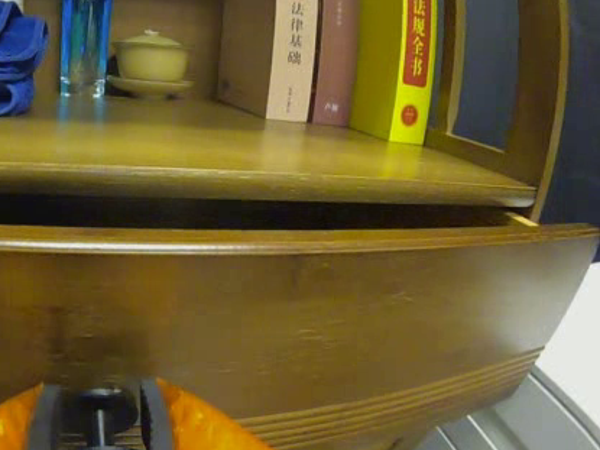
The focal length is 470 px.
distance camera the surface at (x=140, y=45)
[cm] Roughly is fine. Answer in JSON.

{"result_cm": 41}

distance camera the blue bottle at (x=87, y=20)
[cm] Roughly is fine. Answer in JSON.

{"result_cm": 40}

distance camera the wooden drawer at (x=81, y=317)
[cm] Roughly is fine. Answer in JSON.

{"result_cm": 14}

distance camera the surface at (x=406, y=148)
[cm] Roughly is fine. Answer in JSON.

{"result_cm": 37}

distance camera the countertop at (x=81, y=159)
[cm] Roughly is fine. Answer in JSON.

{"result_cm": 18}

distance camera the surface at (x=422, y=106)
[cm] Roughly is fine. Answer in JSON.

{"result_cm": 39}

